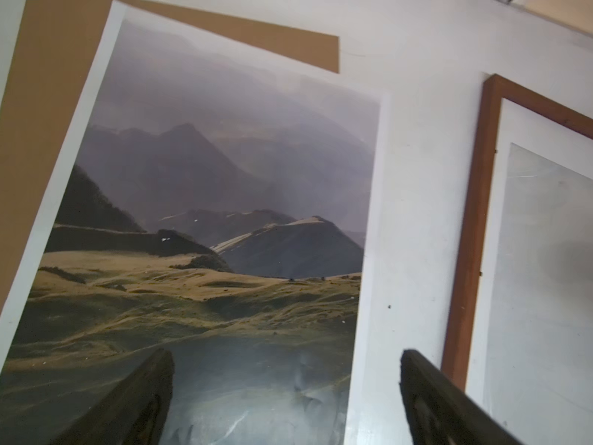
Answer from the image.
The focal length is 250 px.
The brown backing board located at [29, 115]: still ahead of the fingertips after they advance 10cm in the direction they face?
Yes
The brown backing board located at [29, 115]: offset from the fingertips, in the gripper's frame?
22.3cm left, 6.9cm up, 17.4cm forward
